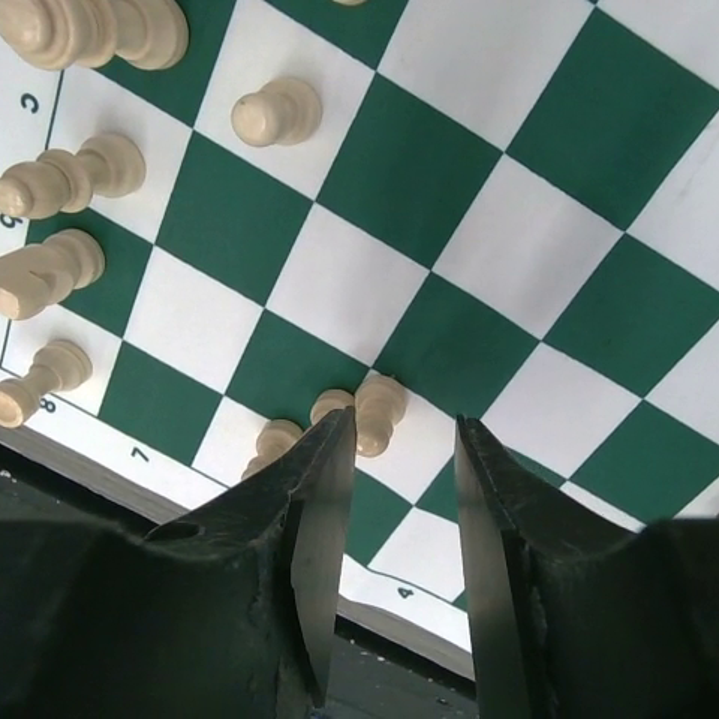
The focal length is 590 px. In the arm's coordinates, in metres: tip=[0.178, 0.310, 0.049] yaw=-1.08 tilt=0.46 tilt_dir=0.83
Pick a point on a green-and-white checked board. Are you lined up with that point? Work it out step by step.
Green-and-white checked board: at (592, 220)
Where the gripper would land: (421, 372)
Error right in the image: about 0.044 m
Error up in the image: about 0.049 m
Image right, in the arm's axes = (cos(yaw), sin(yaw)) = (cos(-1.08), sin(-1.08)) = (0.471, -0.882)
Image up, in the arm's axes = (-sin(yaw), cos(yaw)) = (0.882, 0.471)
Move = error right * image right + error up * image up = 0.044 * (0.471, -0.882) + 0.049 * (0.882, 0.471) = (0.064, -0.016) m
Target = tip + move = (0.178, 0.310) + (0.064, -0.016) = (0.242, 0.294) m
Distance to move = sqrt(0.064^2 + (-0.016)^2) = 0.066 m
Lined up (within 0.02 m)? 0.066 >= 0.02, so no
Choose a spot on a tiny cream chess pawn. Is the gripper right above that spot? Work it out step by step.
Tiny cream chess pawn: at (62, 367)
Where the gripper would land: (421, 372)
Error right in the image: about -0.115 m
Error up in the image: about -0.003 m
Image right, in the arm's axes = (cos(yaw), sin(yaw)) = (cos(-1.08), sin(-1.08)) = (0.471, -0.882)
Image up, in the arm's axes = (-sin(yaw), cos(yaw)) = (0.882, 0.471)
Move = error right * image right + error up * image up = -0.115 * (0.471, -0.882) + (-0.003) * (0.882, 0.471) = (-0.057, 0.100) m
Target = tip + move = (0.178, 0.310) + (-0.057, 0.100) = (0.121, 0.410) m
Distance to move = sqrt((-0.057)^2 + 0.100^2) = 0.115 m
Lined up (within 0.02 m)? 0.115 >= 0.02, so no
